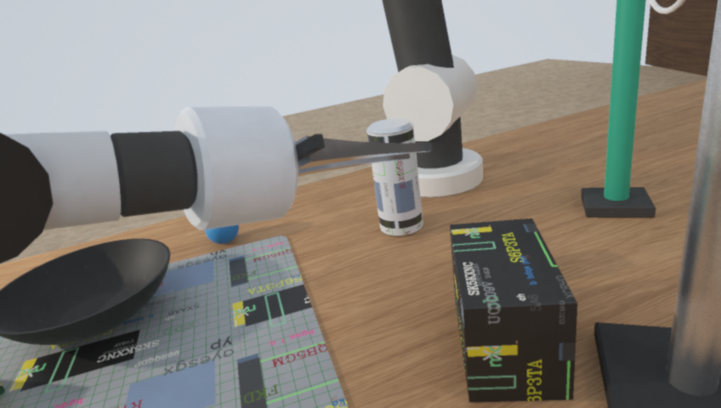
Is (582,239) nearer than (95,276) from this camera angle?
Yes

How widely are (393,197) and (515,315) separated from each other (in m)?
0.268

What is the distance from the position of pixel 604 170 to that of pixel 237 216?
57.1cm

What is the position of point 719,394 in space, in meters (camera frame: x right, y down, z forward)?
(0.220, 0.117, 0.292)

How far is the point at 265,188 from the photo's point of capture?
0.283 metres

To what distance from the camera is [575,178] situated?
66.2cm

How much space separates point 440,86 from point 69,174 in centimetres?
46.1

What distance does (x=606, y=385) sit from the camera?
1.031ft

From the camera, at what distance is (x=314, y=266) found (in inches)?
21.14

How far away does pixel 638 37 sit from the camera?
1.572 feet

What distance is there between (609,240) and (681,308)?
0.230 m

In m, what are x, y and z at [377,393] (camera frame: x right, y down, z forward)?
(0.012, 0.140, 0.351)

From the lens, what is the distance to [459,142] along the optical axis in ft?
2.214

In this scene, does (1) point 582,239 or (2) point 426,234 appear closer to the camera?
(1) point 582,239

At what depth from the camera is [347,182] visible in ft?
2.541

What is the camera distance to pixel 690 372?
289 mm

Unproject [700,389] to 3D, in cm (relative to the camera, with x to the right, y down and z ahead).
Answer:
(20.7, 11.3, 29.1)

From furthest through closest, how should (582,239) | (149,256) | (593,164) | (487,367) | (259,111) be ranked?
(593,164), (149,256), (582,239), (487,367), (259,111)

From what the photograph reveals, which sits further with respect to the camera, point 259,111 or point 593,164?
point 593,164

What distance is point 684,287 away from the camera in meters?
0.276

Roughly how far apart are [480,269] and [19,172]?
276 millimetres

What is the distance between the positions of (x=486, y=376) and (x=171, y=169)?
239mm

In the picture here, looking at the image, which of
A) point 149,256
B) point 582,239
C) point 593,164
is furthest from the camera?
point 593,164
